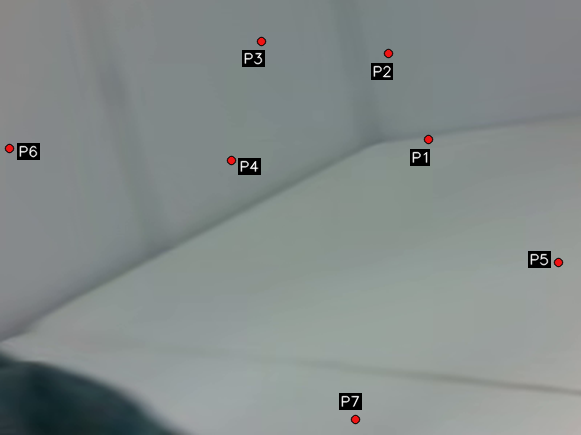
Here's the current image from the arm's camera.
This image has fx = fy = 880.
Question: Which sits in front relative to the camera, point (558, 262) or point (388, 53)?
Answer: point (558, 262)

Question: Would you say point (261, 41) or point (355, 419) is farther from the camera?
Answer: point (261, 41)

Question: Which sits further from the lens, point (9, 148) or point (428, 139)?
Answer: point (428, 139)

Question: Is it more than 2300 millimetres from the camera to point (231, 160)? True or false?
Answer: false

